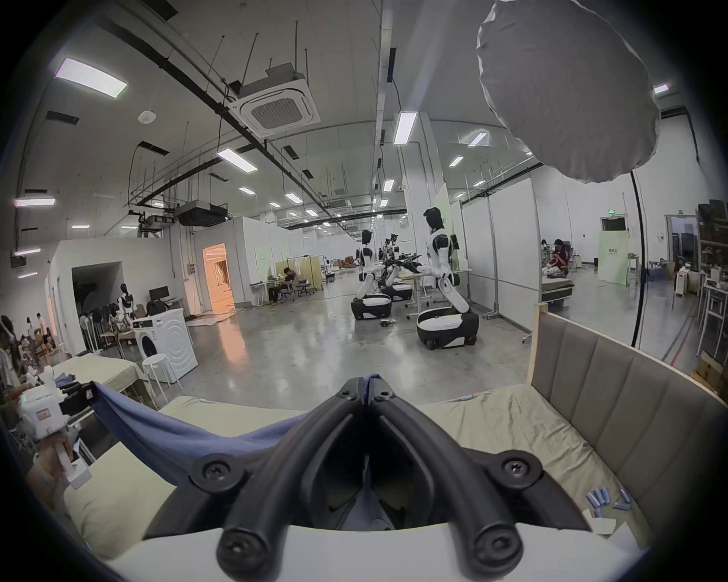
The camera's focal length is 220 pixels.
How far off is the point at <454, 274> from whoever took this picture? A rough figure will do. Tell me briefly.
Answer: In this image, the depth of the point at <454, 274> is roughly 92 in.
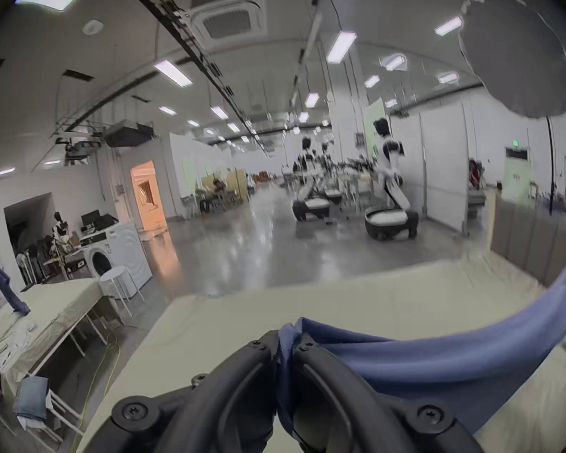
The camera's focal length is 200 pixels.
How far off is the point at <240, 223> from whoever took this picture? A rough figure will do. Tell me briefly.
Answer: In this image, the depth of the point at <240, 223> is roughly 187 in.
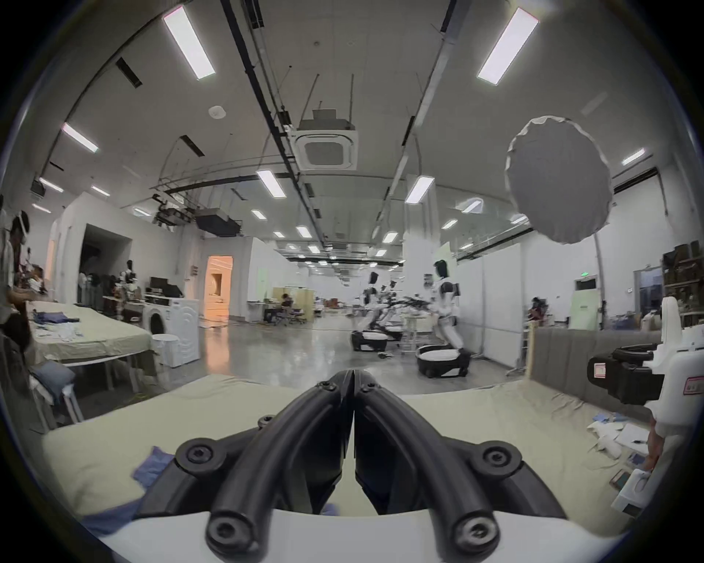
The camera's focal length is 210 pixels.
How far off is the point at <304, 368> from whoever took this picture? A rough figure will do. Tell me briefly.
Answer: In this image, the depth of the point at <304, 368> is roughly 110 in.
